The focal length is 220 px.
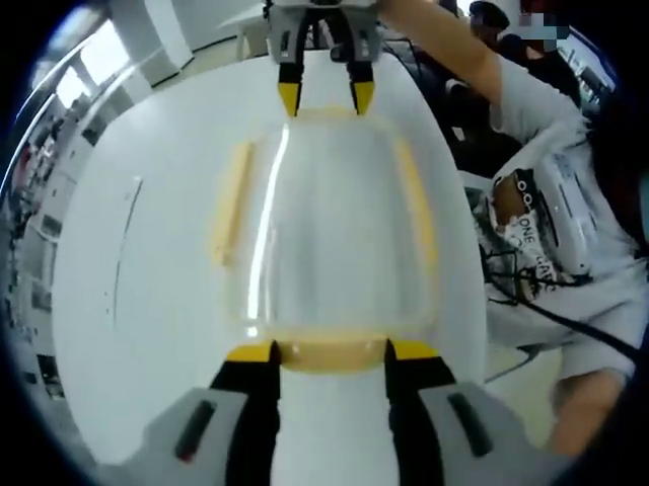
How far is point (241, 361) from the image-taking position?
0.259 feet

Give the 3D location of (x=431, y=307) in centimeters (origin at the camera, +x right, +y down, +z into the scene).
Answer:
(11.5, 7.3, 21.3)

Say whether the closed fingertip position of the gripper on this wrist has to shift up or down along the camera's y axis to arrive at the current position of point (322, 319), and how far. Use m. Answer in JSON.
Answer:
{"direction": "down", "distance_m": 0.026}

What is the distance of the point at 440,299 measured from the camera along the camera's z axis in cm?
21.6

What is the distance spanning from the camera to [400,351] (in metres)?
0.086

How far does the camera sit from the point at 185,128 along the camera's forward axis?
333mm

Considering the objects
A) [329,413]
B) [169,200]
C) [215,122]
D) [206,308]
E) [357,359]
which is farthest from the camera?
[215,122]

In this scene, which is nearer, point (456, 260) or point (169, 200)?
point (456, 260)

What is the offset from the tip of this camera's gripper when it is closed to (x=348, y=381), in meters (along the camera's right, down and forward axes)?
(0.023, 0.096, 0.067)

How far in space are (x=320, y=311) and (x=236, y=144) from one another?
11.20 inches

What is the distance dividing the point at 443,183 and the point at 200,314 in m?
0.365

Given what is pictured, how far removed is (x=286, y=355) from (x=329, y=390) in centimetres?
12.5

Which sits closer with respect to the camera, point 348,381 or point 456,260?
point 348,381

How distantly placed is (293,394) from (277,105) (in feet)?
1.456

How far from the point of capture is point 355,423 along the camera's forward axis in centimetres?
17.2

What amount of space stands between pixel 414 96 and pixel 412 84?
6.1 centimetres

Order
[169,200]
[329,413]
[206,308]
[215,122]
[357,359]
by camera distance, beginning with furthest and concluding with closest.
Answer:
[215,122] > [169,200] > [206,308] > [329,413] > [357,359]

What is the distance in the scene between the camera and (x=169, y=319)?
212 millimetres

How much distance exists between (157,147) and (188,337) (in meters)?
0.405

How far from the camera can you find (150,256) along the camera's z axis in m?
0.241

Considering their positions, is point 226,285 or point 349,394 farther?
point 226,285

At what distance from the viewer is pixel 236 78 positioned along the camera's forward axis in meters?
0.392

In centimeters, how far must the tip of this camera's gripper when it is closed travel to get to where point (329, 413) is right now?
14.6

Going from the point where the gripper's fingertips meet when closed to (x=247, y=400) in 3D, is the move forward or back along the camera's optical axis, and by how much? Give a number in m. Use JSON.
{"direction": "back", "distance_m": 0.070}

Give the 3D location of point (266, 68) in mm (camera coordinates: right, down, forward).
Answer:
(-163, -452, 399)

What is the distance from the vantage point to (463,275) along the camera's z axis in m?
0.223

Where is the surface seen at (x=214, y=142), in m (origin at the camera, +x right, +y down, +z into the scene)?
(-0.201, -0.176, 0.306)
